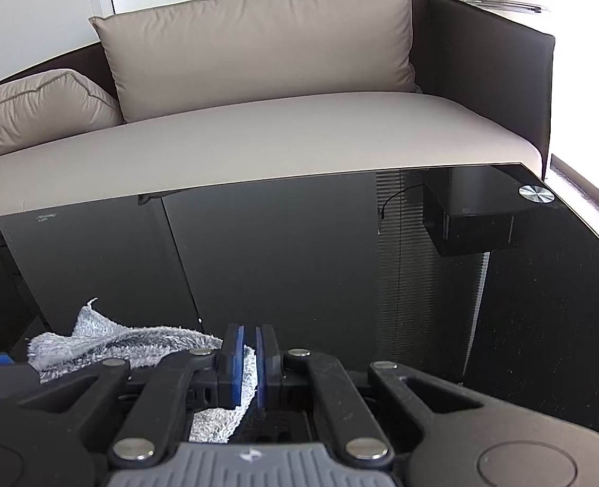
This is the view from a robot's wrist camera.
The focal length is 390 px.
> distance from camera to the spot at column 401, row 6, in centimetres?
The camera is 96.2 centimetres from the spot at column 401, row 6.
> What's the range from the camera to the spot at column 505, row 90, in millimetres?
Roughly 694 millimetres from the viewpoint.
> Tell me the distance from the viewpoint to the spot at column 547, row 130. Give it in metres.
0.585 metres from the camera.
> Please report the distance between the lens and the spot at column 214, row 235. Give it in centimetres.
I'd say 34.4 centimetres.
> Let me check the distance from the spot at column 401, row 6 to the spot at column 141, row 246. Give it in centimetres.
Best guess: 102.2 centimetres.
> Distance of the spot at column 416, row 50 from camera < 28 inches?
No
